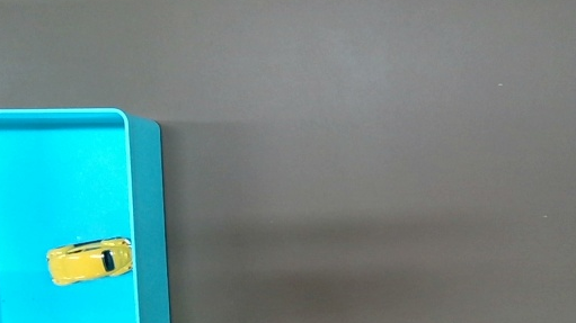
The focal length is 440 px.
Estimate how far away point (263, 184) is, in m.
0.541
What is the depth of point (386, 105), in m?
0.527
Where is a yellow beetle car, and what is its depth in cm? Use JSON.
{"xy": [89, 262], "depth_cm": 52.3}
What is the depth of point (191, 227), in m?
0.549
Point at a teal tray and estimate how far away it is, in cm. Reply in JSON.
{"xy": [152, 241], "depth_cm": 49.5}
